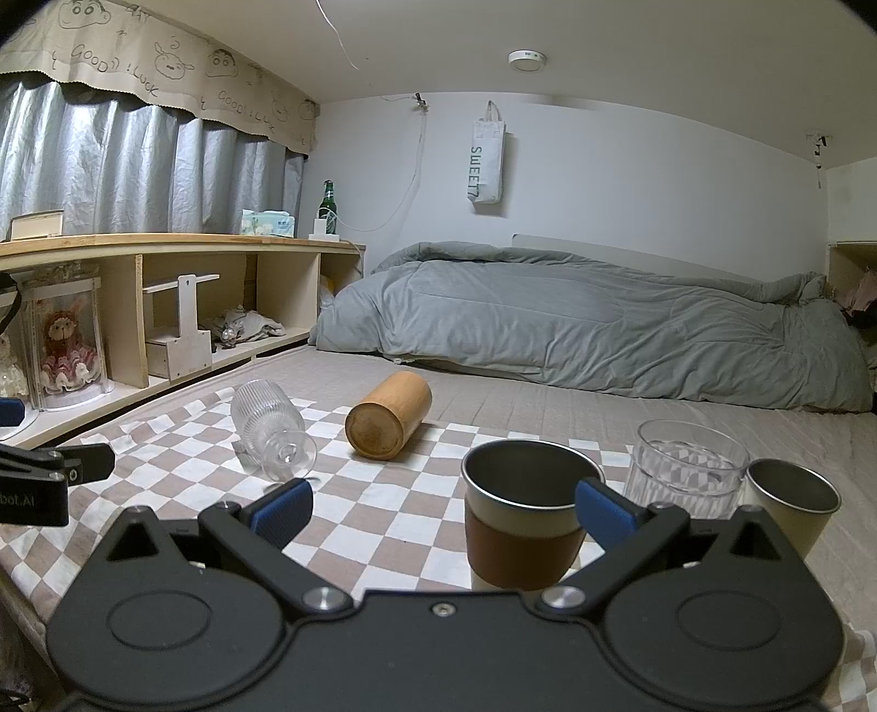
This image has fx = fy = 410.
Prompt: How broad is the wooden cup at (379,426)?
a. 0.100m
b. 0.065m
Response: b.

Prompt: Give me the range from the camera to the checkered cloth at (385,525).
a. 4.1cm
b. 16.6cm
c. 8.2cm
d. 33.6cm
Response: d.

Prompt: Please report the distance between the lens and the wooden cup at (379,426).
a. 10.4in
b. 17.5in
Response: b.

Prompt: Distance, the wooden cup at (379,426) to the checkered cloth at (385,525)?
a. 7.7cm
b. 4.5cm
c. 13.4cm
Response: c.

